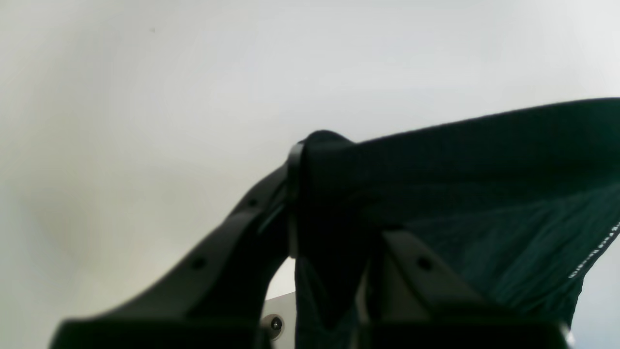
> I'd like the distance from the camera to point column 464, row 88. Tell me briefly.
Point column 464, row 88 sits about 45 centimeters away.
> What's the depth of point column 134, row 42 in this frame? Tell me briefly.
Around 36 centimeters.
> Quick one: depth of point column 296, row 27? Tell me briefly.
About 38 centimeters from the camera.
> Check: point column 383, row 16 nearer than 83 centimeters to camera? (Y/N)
Y
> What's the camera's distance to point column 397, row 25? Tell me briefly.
It's about 40 centimeters away.
